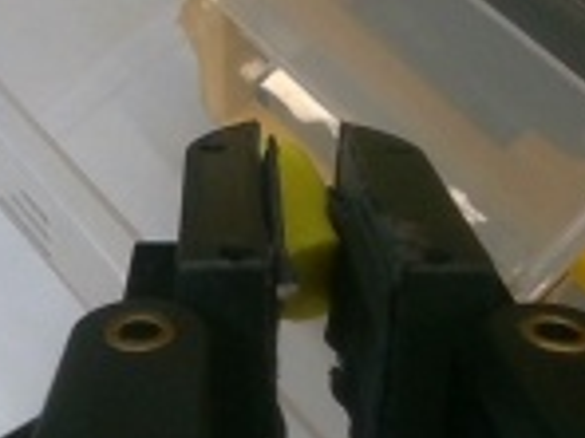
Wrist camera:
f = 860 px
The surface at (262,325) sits 8 centimeters from the camera.
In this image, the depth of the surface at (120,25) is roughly 22 centimeters.
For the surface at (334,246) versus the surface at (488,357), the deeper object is the surface at (334,246).
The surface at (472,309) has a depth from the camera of 8 centimeters.
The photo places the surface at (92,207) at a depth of 12 centimeters.
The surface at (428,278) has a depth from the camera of 8 centimeters.
